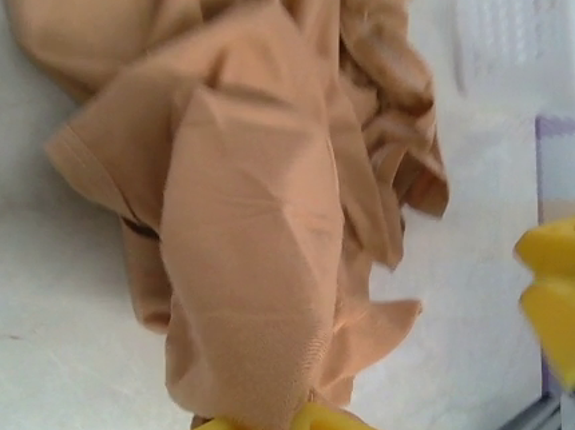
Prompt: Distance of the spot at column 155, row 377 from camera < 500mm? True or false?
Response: true

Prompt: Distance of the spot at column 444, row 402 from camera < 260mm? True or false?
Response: false

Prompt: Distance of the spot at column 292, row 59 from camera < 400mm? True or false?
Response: true

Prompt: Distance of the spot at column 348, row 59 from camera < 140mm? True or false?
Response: false

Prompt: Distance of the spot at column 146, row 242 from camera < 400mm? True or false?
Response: true

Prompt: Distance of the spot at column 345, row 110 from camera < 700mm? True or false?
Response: true

